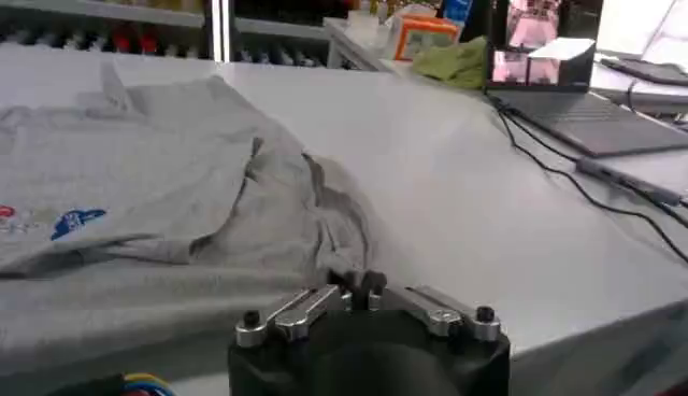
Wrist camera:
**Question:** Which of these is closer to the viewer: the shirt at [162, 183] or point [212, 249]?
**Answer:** point [212, 249]

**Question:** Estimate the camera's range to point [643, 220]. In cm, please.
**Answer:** 41.0 centimeters

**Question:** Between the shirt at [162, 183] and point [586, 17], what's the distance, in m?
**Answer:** 0.939 meters

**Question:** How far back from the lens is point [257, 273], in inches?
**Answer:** 8.8 inches

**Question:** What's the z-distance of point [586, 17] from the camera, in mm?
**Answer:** 791 millimeters

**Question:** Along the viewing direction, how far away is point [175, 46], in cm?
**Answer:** 132.8 centimeters

